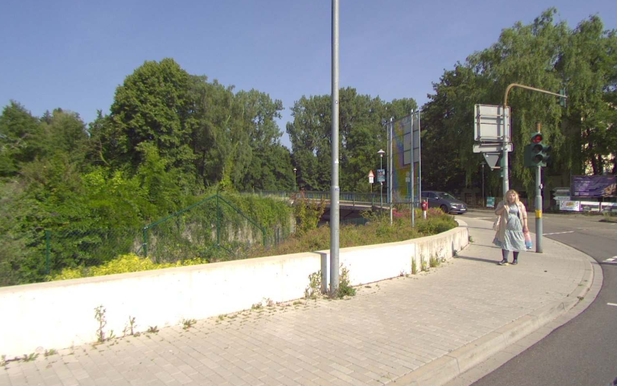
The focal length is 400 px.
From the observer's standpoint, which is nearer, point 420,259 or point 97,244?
point 420,259

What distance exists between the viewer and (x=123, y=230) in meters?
19.7

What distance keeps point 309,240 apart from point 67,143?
47984 mm

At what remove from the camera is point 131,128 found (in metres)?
46.4

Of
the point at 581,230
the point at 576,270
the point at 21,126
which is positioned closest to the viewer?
the point at 576,270

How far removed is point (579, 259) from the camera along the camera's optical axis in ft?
32.9

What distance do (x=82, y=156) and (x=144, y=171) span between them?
109 ft

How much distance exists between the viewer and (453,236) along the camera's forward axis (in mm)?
9802

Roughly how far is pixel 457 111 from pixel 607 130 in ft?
36.9

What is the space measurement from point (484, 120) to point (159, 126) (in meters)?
36.8

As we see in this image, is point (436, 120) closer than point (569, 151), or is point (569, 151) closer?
point (569, 151)

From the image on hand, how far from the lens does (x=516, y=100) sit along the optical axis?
32.4 metres

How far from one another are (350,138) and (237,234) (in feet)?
155

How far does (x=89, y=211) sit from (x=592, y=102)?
36429 mm

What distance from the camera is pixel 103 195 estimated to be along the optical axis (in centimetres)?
1928

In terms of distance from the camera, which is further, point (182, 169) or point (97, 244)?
point (182, 169)

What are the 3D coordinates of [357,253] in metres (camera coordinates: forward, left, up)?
(6.46, -0.78, -0.93)

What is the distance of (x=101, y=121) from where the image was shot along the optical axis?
47.1 m

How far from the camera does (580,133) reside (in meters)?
34.3

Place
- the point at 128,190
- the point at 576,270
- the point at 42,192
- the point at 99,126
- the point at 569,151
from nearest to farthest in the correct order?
the point at 576,270 → the point at 42,192 → the point at 128,190 → the point at 569,151 → the point at 99,126

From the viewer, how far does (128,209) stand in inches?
789

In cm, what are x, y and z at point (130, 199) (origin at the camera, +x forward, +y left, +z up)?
(2082, 948, -32)

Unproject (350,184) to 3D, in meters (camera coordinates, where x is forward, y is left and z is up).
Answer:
(72.14, -7.36, 1.51)
